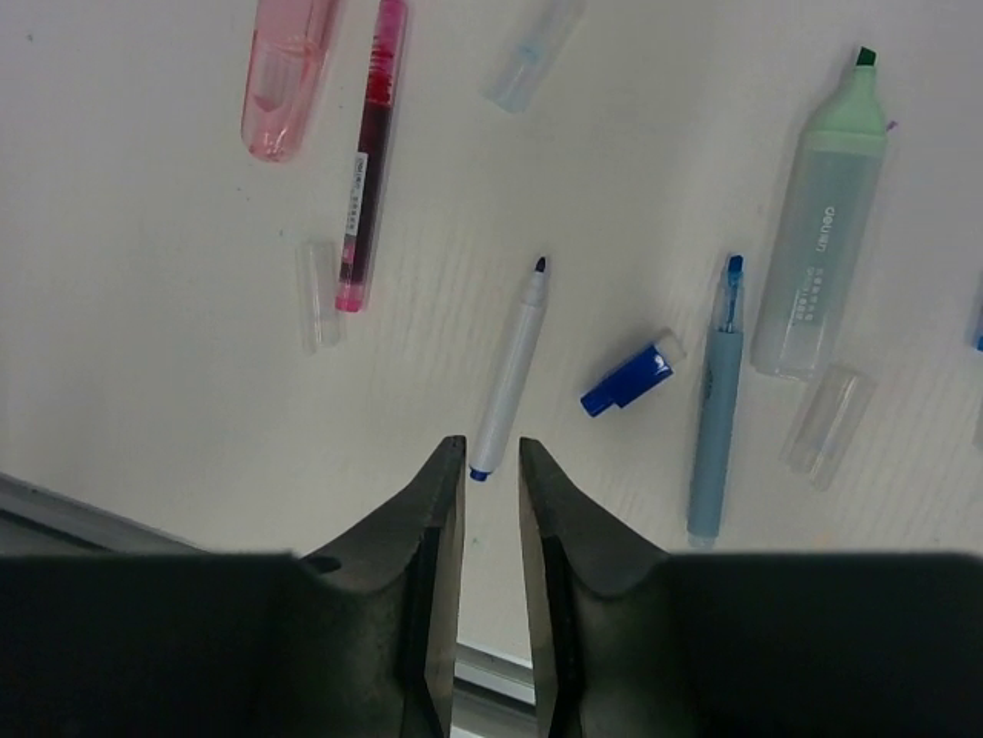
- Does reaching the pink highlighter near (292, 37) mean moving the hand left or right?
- Left
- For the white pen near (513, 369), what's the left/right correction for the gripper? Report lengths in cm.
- Right by 0.8 centimetres
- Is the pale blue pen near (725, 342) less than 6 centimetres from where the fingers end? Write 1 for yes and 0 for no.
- 0
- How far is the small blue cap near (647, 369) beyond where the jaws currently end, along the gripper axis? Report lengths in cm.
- 5.5 centimetres
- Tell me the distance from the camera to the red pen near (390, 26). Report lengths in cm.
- 20.8 centimetres
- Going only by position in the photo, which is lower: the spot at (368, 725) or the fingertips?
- The spot at (368, 725)
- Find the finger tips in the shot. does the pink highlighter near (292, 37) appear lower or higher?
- Higher
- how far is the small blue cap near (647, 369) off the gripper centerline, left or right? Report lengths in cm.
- Right by 5.4 centimetres
